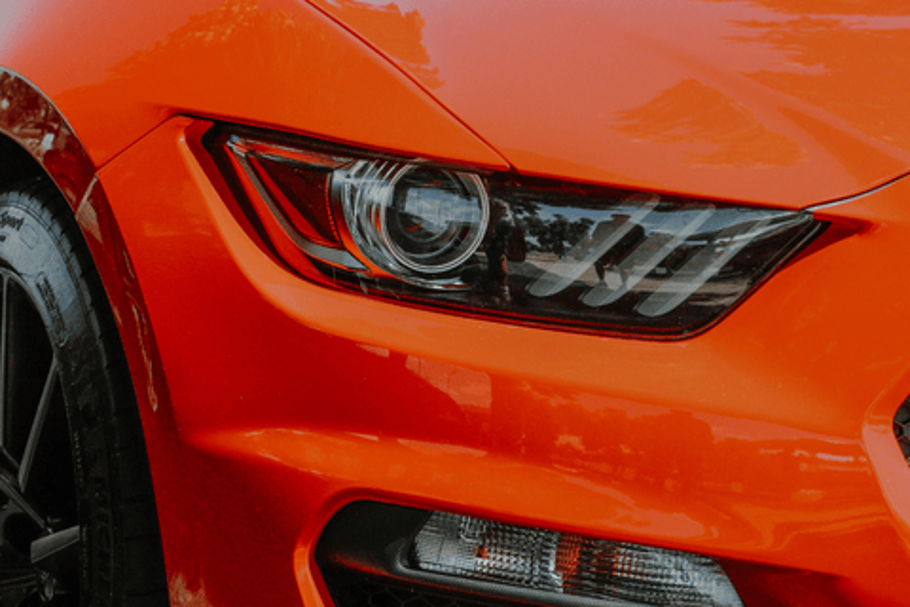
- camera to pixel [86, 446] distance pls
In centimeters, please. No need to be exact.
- 135 cm
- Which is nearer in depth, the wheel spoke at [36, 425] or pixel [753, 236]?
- Pixel [753, 236]
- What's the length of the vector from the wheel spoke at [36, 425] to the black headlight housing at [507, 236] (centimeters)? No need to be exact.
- 68 cm
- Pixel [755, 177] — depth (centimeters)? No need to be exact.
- 114 cm
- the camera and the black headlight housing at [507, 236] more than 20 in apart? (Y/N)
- Y
